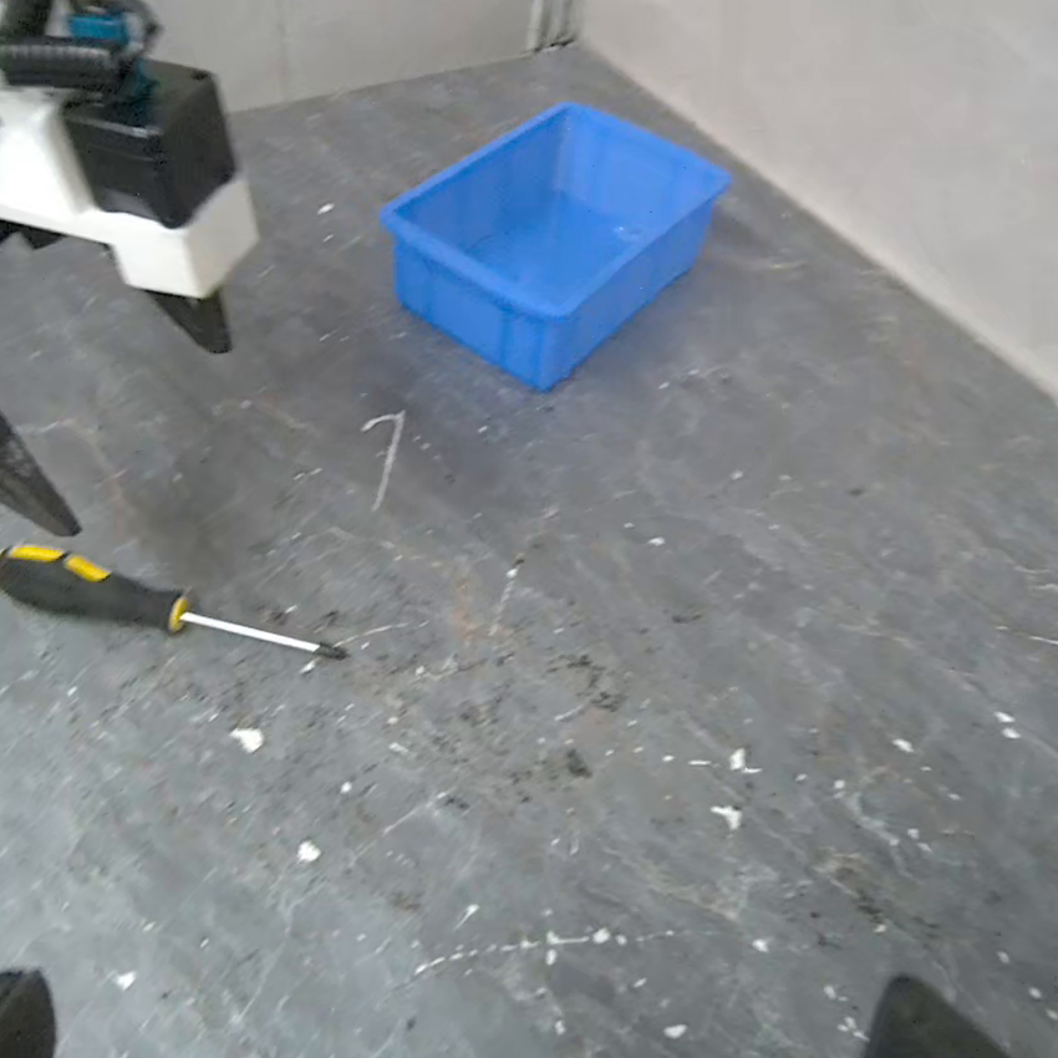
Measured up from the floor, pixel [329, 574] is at 0 mm.
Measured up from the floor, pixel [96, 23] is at 233 mm.
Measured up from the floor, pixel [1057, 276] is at 41 mm.
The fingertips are 217 mm off the floor.
